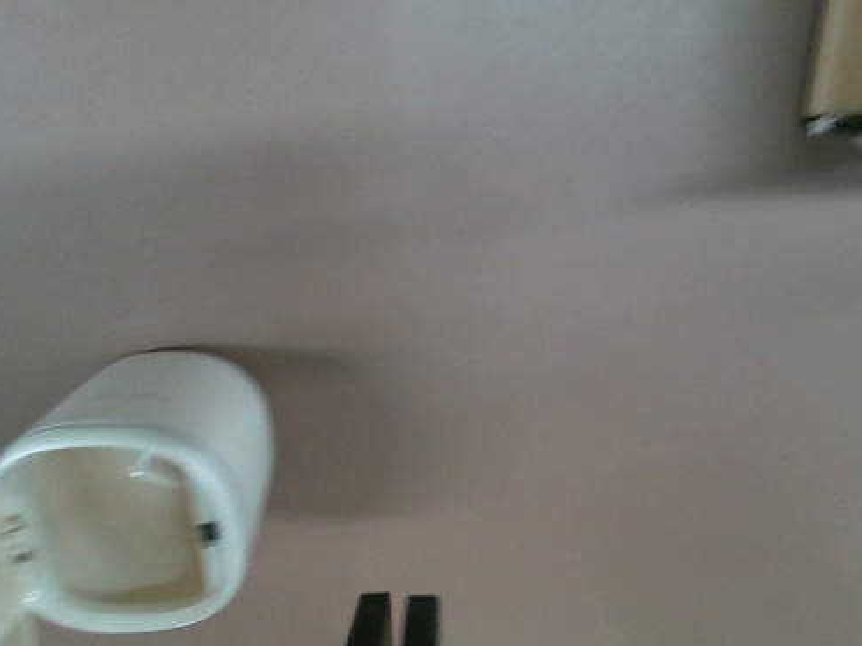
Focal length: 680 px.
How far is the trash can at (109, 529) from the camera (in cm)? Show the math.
Physical size ≈ 13.9 cm
Edges: (36, 424), (177, 626)
Apparent size = sqrt((177 - 36)^2 + (626 - 424)^2) = 246 px
Distance = focal length * physical size / apparent size = 680 * 13.9 / 246 = 38.4 cm
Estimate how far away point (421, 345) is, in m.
0.47
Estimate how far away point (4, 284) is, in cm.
44.1
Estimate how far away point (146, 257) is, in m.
0.44
